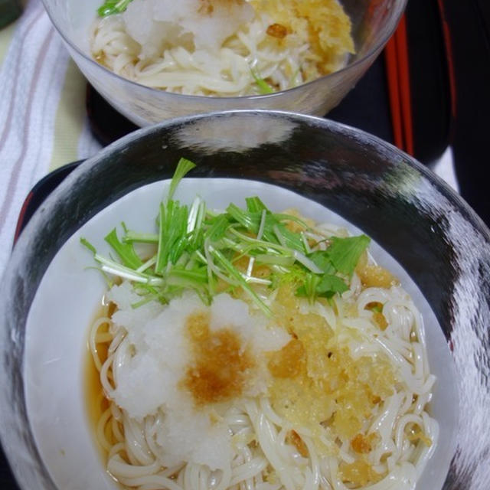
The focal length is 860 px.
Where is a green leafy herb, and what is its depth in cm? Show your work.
Pixel: (227, 253)
Edge pixels: (83, 243), (358, 257)
Size in pixels = sqrt((358 - 83)^2 + (257 - 243)^2) = 275 px
Actual size: about 10.8 cm
Distance = focal length * actual size / size in pixels = 860 * 10.8 / 275 = 33.8 cm
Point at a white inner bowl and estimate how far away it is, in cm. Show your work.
Pixel: (83, 304)
Edge pixels: (27, 341), (432, 313)
Size in pixels = sqrt((432 - 27)^2 + (341 - 313)^2) = 406 px
Actual size: about 15.3 cm
Distance = focal length * actual size / size in pixels = 860 * 15.3 / 406 = 32.4 cm
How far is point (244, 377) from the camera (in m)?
0.301
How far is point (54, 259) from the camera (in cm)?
32.1
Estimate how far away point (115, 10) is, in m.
0.437
